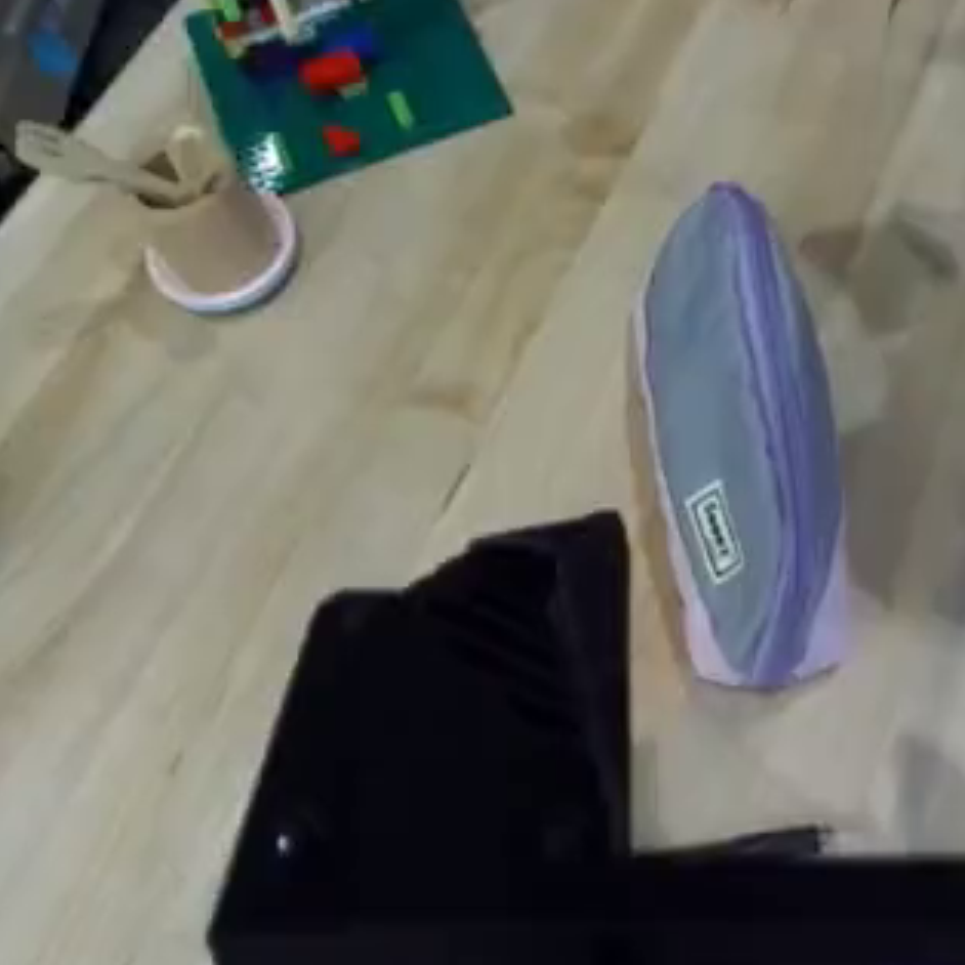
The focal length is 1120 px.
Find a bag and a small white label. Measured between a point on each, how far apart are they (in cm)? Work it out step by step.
Bag: pixel (729, 348), depth ≈ 46.7 cm
Small white label: pixel (723, 554), depth ≈ 46.4 cm
Difference across the image ≈ 8.6 cm
Depth difference = 46.7 - 46.4 = 0.3 cm
Distance = √(difference across the image² + depth difference²) = √(8.6² + 0.3²) = 8.6 cm
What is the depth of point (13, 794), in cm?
49.2
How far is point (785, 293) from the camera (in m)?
0.472
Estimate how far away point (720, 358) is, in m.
0.470
